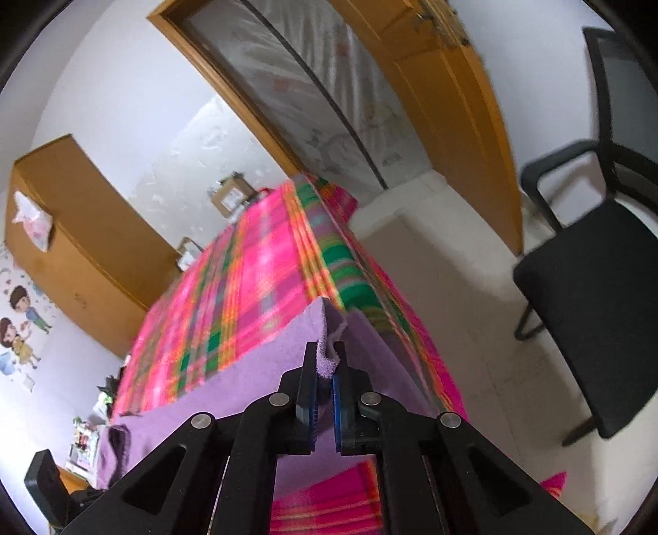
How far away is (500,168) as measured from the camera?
64.4 centimetres

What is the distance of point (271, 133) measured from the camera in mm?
1207

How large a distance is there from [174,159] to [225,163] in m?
0.333

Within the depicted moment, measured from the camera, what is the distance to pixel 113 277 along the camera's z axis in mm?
1009

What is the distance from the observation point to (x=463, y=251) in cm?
106.5

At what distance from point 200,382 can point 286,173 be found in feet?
4.227

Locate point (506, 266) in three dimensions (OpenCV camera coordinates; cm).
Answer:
(74.7, -6.7, 87.8)

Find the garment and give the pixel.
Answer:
[255, 378]

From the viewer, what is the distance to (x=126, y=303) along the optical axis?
1.094 metres

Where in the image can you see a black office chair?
(596, 288)

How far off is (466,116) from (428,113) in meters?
0.421

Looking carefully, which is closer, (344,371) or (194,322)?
(344,371)

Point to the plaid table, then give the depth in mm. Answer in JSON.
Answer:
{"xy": [255, 268], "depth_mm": 396}

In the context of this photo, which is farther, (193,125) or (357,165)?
(357,165)

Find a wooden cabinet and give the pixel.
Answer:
[82, 246]

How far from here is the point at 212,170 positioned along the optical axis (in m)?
1.260

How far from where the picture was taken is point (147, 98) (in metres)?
0.880

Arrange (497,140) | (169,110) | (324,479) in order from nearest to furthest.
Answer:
(324,479)
(497,140)
(169,110)

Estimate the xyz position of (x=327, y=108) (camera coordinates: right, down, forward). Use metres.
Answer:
(-0.003, -1.090, 1.328)

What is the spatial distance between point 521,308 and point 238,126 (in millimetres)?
1565

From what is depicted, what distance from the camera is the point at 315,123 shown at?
1385mm
